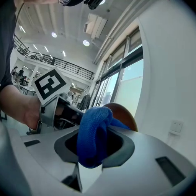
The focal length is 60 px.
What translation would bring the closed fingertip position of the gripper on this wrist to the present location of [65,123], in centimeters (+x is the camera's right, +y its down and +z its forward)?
(-6.1, 0.9, 0.6)

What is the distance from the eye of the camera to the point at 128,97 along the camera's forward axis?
1112 mm

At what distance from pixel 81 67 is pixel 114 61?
3.001 meters

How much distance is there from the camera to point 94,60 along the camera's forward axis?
4738 millimetres

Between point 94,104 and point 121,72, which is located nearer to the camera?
point 121,72

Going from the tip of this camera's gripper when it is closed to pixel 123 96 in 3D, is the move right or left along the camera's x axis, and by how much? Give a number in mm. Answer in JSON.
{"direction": "right", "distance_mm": 594}

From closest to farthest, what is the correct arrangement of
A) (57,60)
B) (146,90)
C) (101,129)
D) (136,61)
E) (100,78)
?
(101,129)
(146,90)
(136,61)
(100,78)
(57,60)

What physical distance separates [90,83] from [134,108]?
435.2cm

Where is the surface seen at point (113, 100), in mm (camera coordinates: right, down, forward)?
(408, 66, 1503)

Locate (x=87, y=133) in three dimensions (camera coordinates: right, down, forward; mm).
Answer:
(-12, 42, 61)

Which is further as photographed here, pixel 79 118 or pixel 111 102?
pixel 111 102

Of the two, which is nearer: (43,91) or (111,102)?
(43,91)

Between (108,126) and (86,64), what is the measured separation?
5.721 metres

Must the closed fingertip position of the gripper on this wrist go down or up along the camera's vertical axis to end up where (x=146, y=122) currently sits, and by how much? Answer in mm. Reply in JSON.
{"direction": "down", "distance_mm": 152}

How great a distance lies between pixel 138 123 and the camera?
441mm

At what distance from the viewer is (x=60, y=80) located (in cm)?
9.7

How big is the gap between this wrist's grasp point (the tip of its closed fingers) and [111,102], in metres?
1.443

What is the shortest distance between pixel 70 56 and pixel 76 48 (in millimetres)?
1010

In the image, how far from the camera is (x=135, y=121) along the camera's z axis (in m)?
0.474

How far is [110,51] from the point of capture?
314.8 centimetres

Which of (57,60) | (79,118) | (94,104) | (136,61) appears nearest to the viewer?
(79,118)

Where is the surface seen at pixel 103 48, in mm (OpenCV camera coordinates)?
(423, -3467, 3261)

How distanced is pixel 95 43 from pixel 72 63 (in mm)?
2578

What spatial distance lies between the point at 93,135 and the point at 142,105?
0.588m

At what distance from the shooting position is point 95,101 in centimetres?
284.9

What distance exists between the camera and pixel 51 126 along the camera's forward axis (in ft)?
0.291

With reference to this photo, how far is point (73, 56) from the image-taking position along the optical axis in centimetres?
433.3
